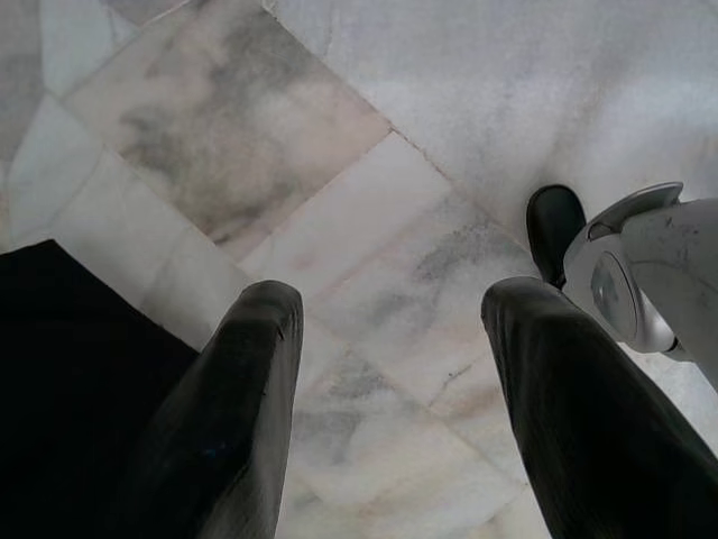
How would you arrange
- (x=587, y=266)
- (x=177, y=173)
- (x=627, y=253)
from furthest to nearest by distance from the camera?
(x=177, y=173) > (x=587, y=266) > (x=627, y=253)

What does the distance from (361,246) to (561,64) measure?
0.342m

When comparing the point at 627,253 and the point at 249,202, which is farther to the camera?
the point at 249,202

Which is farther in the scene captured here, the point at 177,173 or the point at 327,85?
the point at 177,173

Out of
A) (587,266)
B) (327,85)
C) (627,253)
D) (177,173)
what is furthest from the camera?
(177,173)

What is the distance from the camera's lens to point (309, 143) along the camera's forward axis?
63.1 cm

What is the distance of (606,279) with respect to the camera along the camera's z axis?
1.005 ft

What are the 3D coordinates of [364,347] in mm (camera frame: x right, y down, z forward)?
(-1, 121, 687)

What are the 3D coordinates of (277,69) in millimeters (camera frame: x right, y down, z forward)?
(-118, -268, 614)

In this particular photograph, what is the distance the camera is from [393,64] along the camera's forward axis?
23.09 inches

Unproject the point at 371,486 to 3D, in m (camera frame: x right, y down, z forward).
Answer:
(0.011, 0.362, 0.747)

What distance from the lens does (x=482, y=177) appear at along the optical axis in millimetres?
600

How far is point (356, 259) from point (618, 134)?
1.229 feet

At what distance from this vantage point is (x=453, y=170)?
60.4 centimetres

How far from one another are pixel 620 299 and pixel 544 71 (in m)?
0.381

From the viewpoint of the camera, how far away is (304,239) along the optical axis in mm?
665

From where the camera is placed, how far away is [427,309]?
25.78 inches

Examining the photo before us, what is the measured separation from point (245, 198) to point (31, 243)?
0.417 meters

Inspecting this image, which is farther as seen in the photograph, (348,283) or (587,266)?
(348,283)

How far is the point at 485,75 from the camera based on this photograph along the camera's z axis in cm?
57.1

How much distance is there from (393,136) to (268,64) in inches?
7.72

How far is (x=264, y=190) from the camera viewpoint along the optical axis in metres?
0.659

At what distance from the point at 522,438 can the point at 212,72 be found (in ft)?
2.209
